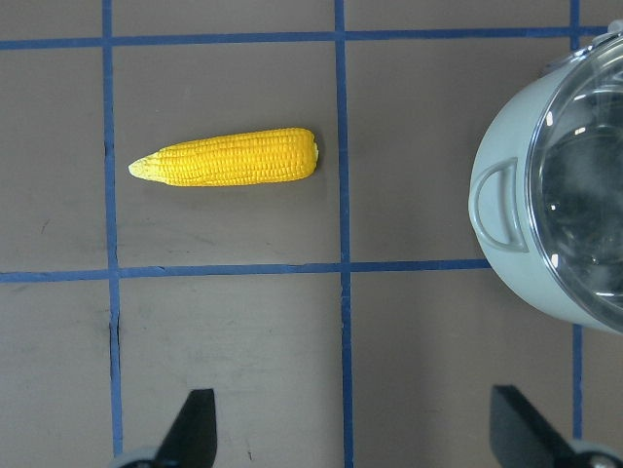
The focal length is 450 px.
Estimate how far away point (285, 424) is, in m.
0.468
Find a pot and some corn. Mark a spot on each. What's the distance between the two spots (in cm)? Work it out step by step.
Pot: at (522, 163), depth ≈ 33.6 cm
Corn: at (282, 155), depth ≈ 41.8 cm
Gap across the image ≈ 18.6 cm
Depth gap = 41.8 - 33.6 = 8.2 cm
Distance = √(gap across the image² + depth gap²) = √(18.6² + 8.2²) = 20.3 cm
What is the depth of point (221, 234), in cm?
46.7
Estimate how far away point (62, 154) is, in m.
0.465
